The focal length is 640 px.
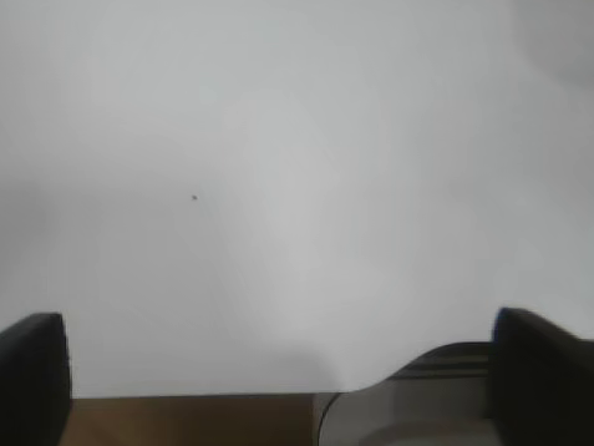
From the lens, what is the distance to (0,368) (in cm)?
9.6

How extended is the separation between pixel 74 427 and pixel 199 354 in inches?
2.74

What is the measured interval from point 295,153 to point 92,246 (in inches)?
4.25

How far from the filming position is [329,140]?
0.32 meters

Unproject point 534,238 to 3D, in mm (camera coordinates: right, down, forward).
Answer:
(117, 8, 319)

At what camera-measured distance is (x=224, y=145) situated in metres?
0.31

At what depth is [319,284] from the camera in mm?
313

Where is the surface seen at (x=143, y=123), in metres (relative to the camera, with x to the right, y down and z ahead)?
(-0.075, -0.048, 0.313)

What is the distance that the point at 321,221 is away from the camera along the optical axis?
12.38 inches

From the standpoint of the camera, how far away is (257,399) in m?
0.31

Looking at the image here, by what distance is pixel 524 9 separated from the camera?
1.068 feet

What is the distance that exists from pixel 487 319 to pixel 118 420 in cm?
18.4

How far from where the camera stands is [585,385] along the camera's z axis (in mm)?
91

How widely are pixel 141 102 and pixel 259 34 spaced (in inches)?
2.65

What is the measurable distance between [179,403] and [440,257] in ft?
0.47

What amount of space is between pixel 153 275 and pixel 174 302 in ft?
0.05

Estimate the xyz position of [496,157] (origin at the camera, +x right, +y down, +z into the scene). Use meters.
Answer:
(0.099, -0.032, 0.321)

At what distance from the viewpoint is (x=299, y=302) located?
1.023ft
